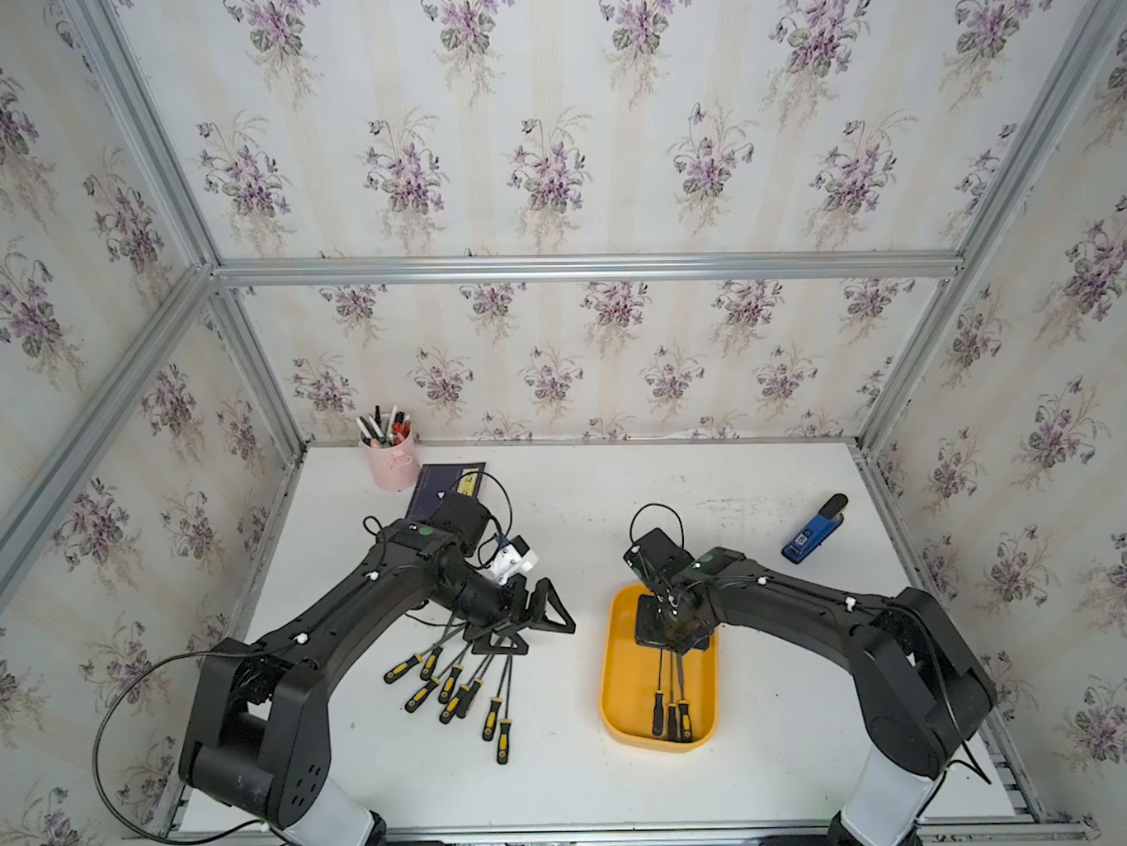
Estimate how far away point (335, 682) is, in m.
0.495
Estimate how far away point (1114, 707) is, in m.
0.745
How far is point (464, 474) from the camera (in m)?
1.164
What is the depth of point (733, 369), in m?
1.155
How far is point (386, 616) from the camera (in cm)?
56.3
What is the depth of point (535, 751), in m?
0.842
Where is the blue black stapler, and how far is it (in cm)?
(829, 517), 105.7 cm
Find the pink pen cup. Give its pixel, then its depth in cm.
(389, 441), 105.2 cm
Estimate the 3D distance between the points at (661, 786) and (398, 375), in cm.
83.3
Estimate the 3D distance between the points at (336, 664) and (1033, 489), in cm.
95.8
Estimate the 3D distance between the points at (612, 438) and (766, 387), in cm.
32.1
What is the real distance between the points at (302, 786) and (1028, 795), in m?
0.968
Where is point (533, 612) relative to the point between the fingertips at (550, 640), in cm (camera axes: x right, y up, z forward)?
-1.9, 5.5, -9.0
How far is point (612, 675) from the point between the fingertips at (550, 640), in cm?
16.8
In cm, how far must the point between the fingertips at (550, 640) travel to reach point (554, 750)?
17.9
